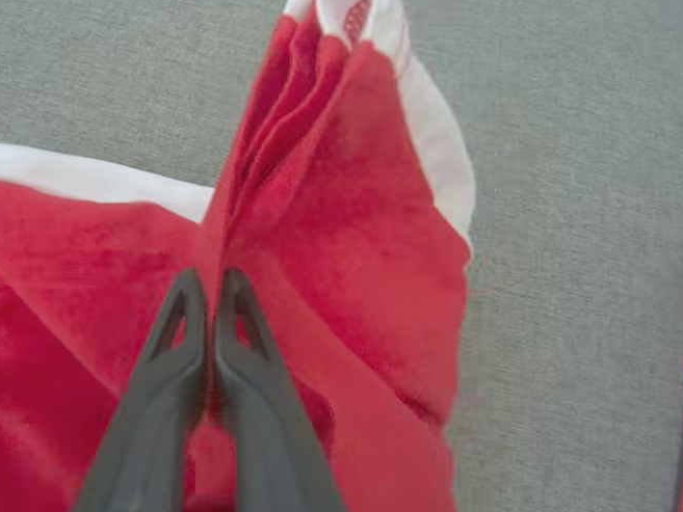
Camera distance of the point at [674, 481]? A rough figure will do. Somewhere near 21 centimetres.
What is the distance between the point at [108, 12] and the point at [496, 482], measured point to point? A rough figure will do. Around 25 centimetres, point to point.
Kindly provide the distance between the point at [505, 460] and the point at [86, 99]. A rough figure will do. Best guess: 21 centimetres.
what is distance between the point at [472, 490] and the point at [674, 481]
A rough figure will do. Roughly 7 centimetres in a straight line.
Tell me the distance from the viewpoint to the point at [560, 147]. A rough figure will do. 24 centimetres, roughly.
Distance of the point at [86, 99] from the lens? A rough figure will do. The point at [86, 99] sits about 20 centimetres away.
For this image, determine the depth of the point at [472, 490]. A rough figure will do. Maybe 19 centimetres.
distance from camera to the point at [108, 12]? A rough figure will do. 21 centimetres from the camera.
